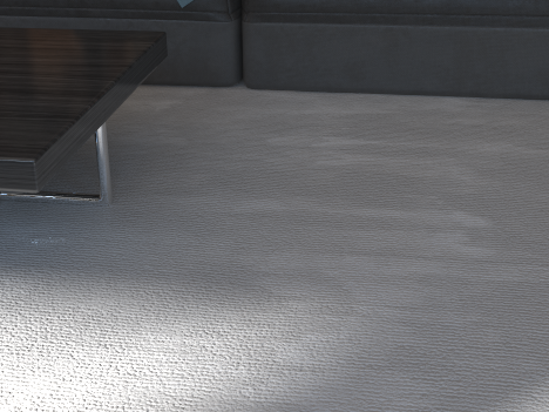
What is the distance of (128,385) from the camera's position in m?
1.83

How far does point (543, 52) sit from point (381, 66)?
0.47 meters

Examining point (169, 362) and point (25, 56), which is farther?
point (25, 56)

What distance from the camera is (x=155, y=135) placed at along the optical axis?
2917 millimetres

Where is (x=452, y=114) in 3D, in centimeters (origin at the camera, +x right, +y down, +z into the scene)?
(51, -27, 301)

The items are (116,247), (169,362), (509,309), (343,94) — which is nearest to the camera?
(169,362)

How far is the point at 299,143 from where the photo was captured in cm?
283

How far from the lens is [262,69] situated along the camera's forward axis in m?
3.21

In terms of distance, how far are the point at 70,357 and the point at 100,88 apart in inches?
26.7

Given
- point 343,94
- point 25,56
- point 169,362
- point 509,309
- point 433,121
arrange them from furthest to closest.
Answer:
1. point 343,94
2. point 433,121
3. point 25,56
4. point 509,309
5. point 169,362

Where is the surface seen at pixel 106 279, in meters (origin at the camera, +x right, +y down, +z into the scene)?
(-0.35, 0.15, 2.17)

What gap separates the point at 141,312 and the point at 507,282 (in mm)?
737

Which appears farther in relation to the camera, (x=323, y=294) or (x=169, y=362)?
(x=323, y=294)

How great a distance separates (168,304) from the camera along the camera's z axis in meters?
2.08

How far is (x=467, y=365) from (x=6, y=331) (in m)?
0.86

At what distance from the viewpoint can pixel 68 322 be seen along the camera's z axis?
2027 millimetres

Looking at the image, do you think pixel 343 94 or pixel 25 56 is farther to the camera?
pixel 343 94

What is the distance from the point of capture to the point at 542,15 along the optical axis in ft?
9.84

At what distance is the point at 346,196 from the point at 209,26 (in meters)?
0.95

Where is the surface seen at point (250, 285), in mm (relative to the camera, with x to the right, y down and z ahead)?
(-50, 162, 2143)

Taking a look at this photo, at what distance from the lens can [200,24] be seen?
321 cm

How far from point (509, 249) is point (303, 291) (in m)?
0.47

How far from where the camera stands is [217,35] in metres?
3.21
